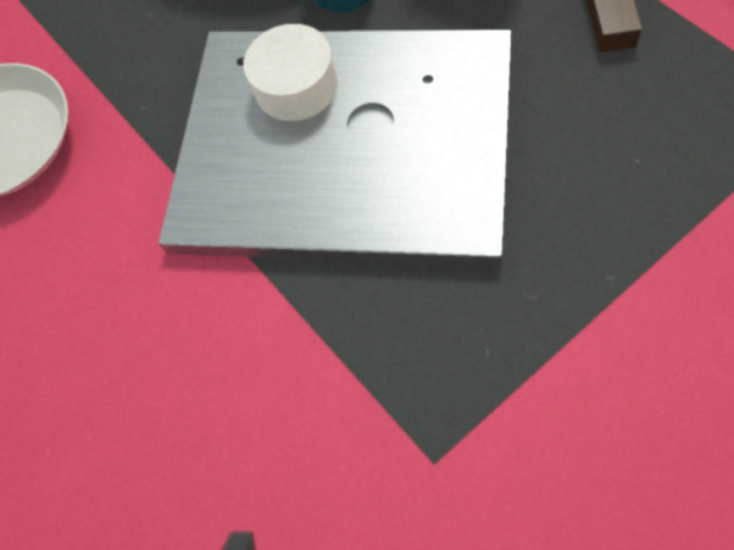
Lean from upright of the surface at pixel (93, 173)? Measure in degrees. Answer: 90
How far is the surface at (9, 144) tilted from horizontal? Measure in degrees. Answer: 0
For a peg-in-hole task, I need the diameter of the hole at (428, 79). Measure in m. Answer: 0.005
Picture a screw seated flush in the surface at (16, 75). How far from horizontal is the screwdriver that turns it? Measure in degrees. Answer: 34
